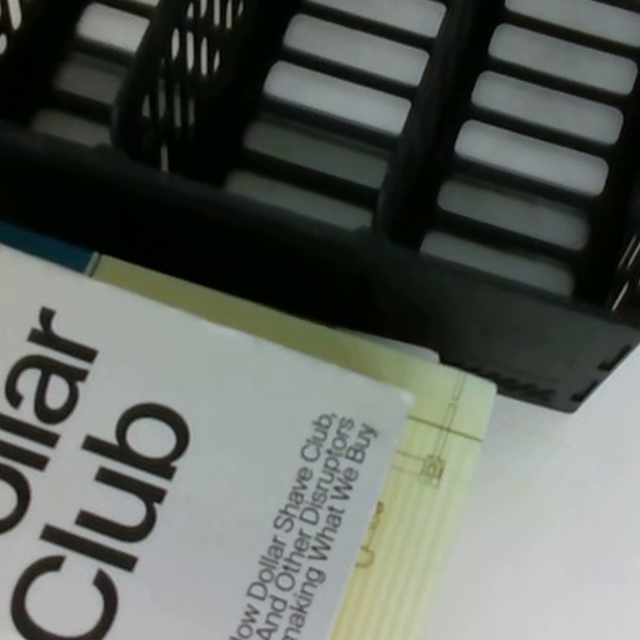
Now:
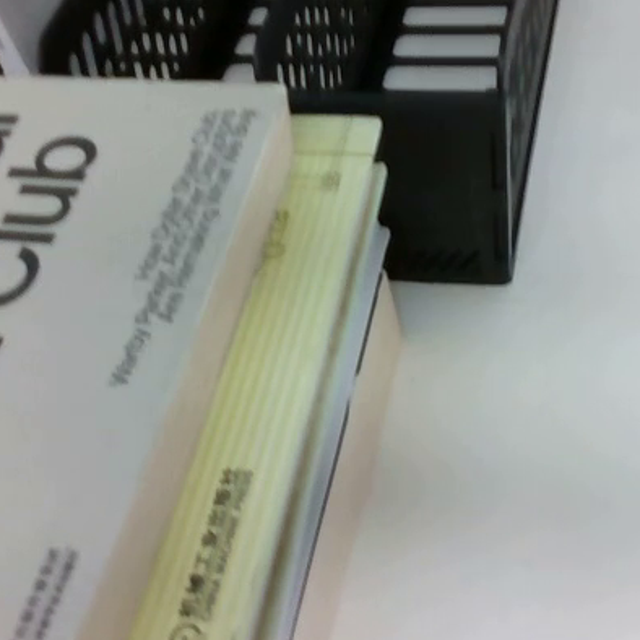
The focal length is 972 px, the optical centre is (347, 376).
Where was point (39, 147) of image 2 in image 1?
[121, 410]
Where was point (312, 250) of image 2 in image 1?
[404, 568]
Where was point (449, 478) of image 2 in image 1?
out of view
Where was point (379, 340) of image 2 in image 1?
hidden
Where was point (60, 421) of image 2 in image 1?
out of view
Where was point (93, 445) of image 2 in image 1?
out of view
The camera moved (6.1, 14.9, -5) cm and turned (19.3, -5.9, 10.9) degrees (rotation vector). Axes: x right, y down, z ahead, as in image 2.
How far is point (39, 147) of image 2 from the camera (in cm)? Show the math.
Same point in image 1: (121, 410)
Lens distortion: small
Corrected for the turn = (121, 410) rotated by (-19.3, 5.9, -10.9) degrees = (255, 786)
Shift in y = 786 − 147 = 639 px
Pixels from centre = 786 − 376 = 410 px
Depth = (focal length × move down − pixels from centre × move ahead) / shift = (972 × 14.9 − 410 × (-5)) / 639 = (14482.8 − (-2050)) / 639 = 16532.8 / 639 = 25.9 cm
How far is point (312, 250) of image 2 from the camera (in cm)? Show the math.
Same point in image 1: (404, 568)
Lens distortion: small
Corrected for the turn = (404, 568) rotated by (-19.3, 5.9, -10.9) degrees = (596, 924)
Shift in y = 924 − 250 = 674 px
Pixels from centre = 924 − 376 = 548 px
Depth = (focal length × move down − pixels from centre × move ahead) / shift = (972 × 14.9 − 548 × (-5)) / 674 = (14482.8 − (-2740)) / 674 = 17222.8 / 674 = 25.6 cm
